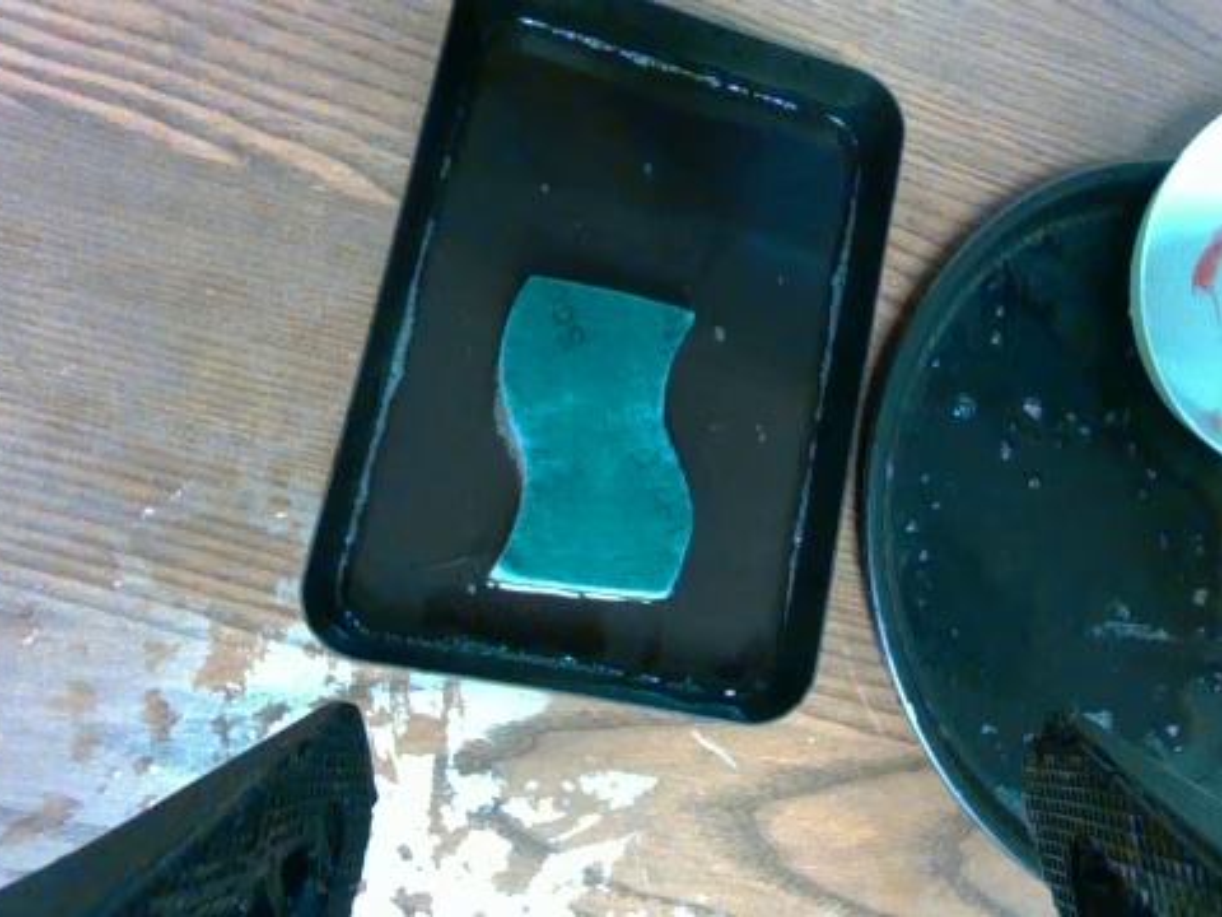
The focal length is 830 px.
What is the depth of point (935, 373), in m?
0.374
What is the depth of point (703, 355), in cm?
35.3
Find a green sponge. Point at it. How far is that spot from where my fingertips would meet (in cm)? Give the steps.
Where the fingertips would meet: pixel (695, 753), depth ≈ 9.5 cm
Green sponge: pixel (589, 340), depth ≈ 31.5 cm
Forward = object depth − fingertip depth = 31.5 − 9.5 = 22.0 cm
Right of the fingertips ≈ -4.2 cm
Down from the fingertips ≈ -8.0 cm
Straight-line distance = √(forward² + right² + down²) = √(22.0² + (-4.2)² + (-8.0)²) = 23.8 cm
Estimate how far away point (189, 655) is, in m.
0.300
